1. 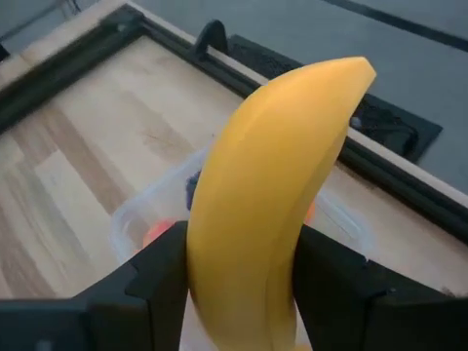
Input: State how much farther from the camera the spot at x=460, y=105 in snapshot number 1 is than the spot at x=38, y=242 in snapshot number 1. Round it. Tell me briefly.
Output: Looks like 109 cm.
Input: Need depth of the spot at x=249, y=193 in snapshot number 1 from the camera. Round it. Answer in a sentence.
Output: The camera is 8 cm from the spot at x=249, y=193 in snapshot number 1.
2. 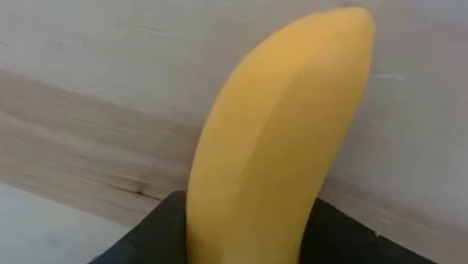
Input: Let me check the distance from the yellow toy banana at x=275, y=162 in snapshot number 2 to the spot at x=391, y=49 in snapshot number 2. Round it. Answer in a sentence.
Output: They're about 5 cm apart.
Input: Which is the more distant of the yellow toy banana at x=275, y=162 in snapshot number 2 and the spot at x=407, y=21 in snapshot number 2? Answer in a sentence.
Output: I'd go with the spot at x=407, y=21 in snapshot number 2.
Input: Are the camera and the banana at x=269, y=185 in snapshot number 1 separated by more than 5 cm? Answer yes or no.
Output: Yes
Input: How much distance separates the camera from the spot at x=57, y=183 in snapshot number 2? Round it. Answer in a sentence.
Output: It's about 11 cm away.
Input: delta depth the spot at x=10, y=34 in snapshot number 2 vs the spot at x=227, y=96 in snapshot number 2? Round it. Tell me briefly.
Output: Just about 2 cm.
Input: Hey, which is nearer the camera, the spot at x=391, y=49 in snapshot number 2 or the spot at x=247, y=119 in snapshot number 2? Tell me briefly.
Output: The spot at x=247, y=119 in snapshot number 2.
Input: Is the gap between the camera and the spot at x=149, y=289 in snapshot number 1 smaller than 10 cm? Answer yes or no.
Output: Yes
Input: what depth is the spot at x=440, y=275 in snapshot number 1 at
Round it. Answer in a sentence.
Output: I'd estimate 29 cm.
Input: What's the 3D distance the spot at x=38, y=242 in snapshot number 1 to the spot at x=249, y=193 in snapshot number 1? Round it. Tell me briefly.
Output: About 36 cm apart.
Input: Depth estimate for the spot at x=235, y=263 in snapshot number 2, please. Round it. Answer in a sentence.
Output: It's roughly 8 cm from the lens.
